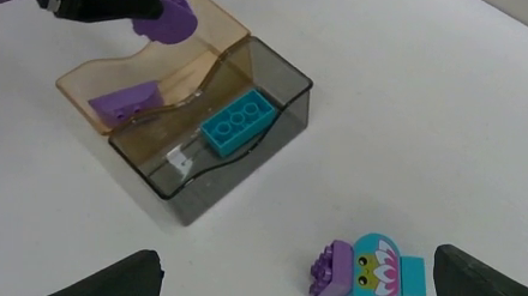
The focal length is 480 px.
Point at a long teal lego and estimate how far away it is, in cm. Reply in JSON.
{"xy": [251, 114], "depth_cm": 43.7}
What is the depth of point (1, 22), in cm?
52.1
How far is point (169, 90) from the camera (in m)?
0.48
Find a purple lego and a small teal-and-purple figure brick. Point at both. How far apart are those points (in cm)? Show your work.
Purple lego: pixel (175, 25), depth ≈ 36.3 cm
Small teal-and-purple figure brick: pixel (365, 276), depth ≈ 35.2 cm
Offset in the image plane ≈ 23.9 cm
Depth offset = 36.3 − 35.2 = 1.1 cm
Straight-line distance = √(offset in the image plane² + depth offset²) = √(23.9² + 1.1²) = 23.9 cm
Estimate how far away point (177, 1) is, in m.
0.36
